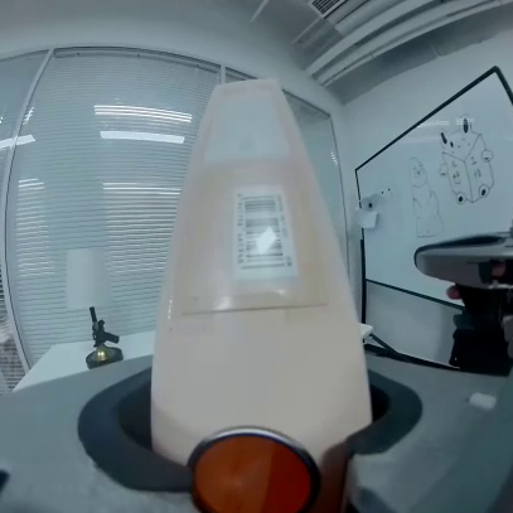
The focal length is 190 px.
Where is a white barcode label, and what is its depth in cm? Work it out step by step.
Location: (264, 238)
Opposite edges: (235, 233), (291, 233)
Span in the image = 291 - 235 = 56 px
Physical span ~ 2.8 cm
Distance = focal length * physical span / span in the image = 190 * 2.8 / 56 = 9.5 cm
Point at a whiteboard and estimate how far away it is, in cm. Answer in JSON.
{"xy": [421, 192], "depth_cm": 73.2}
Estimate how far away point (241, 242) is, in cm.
9.3
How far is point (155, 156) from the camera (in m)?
0.783
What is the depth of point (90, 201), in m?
0.640
